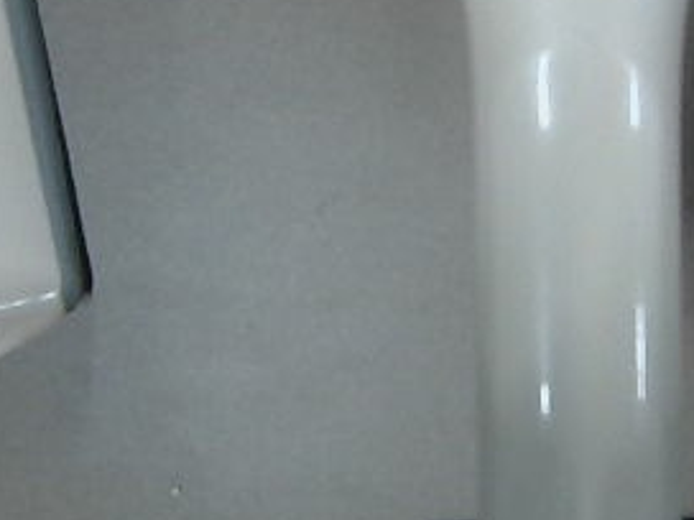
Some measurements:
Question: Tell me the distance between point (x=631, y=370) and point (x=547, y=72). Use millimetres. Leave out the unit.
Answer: 33

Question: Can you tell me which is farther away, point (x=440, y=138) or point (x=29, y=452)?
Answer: point (x=29, y=452)

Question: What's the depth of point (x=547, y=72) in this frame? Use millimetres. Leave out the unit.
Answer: 121

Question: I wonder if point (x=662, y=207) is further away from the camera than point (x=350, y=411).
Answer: No.

